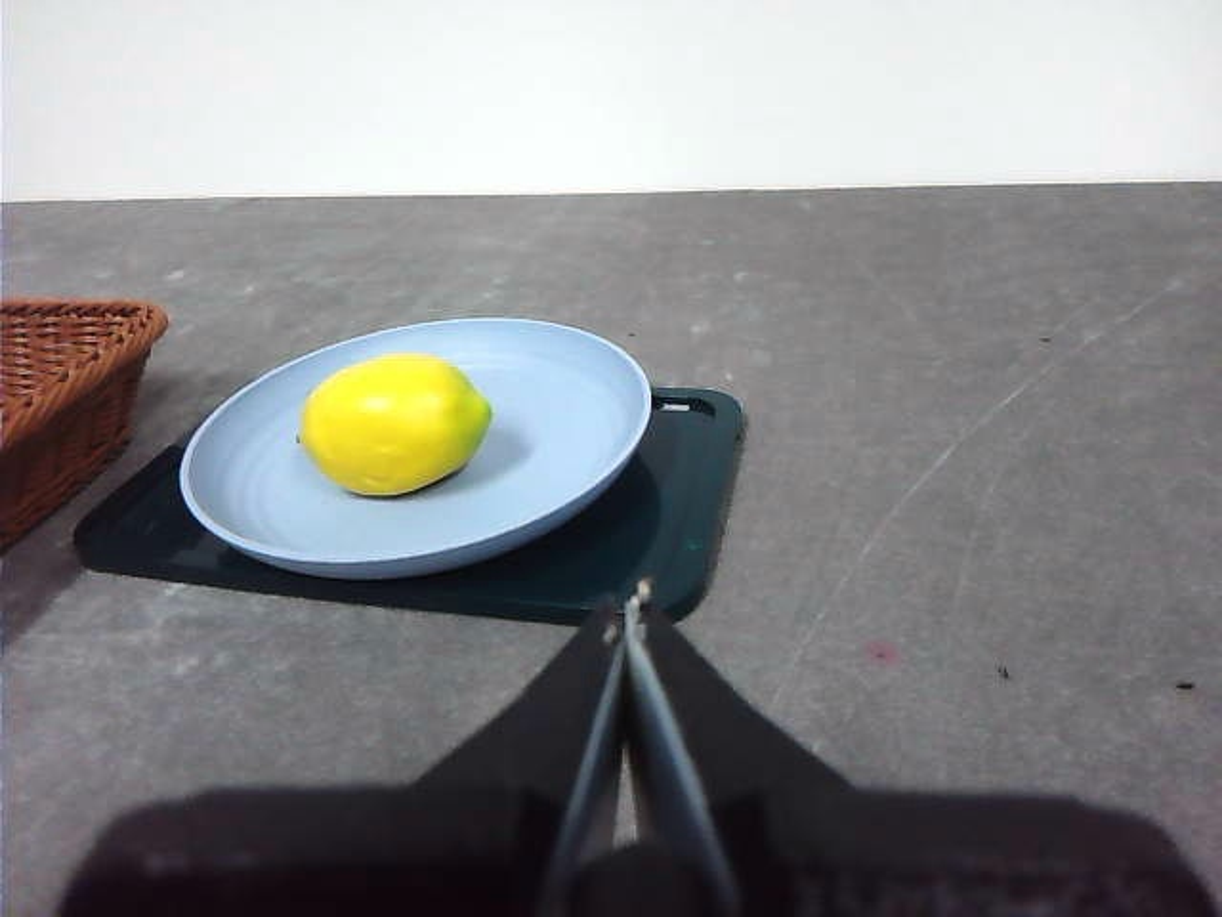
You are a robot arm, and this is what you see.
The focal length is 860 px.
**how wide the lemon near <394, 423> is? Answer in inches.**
2.9

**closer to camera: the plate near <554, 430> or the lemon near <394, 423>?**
lemon

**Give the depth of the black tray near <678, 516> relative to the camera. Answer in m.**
0.347

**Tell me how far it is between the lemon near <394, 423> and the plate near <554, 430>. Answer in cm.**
8.3

